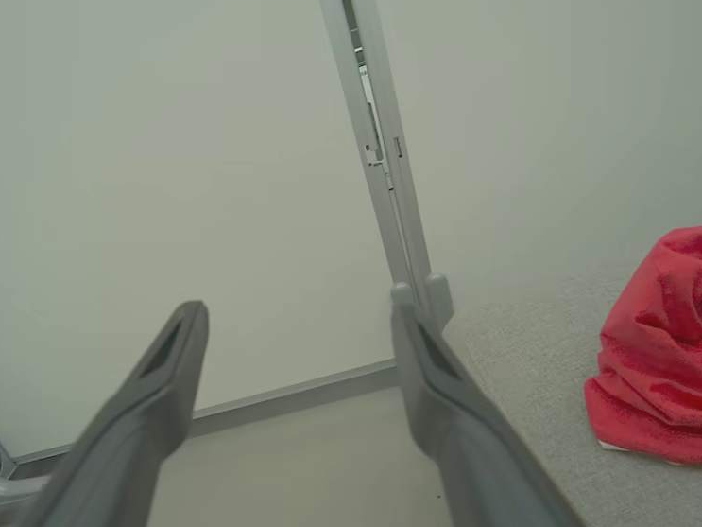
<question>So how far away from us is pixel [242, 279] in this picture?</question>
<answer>88 cm</answer>
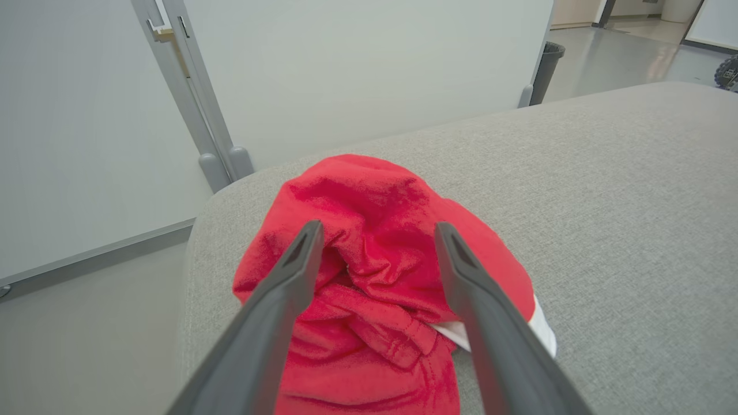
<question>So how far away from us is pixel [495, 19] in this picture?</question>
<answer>79 cm</answer>
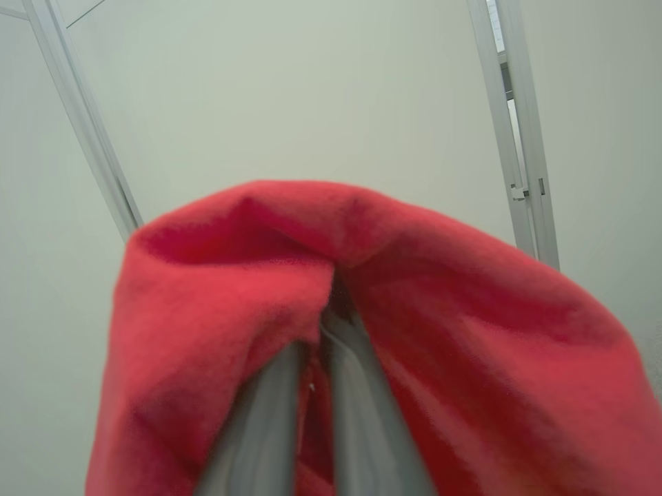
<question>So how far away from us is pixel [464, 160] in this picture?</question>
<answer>76 cm</answer>
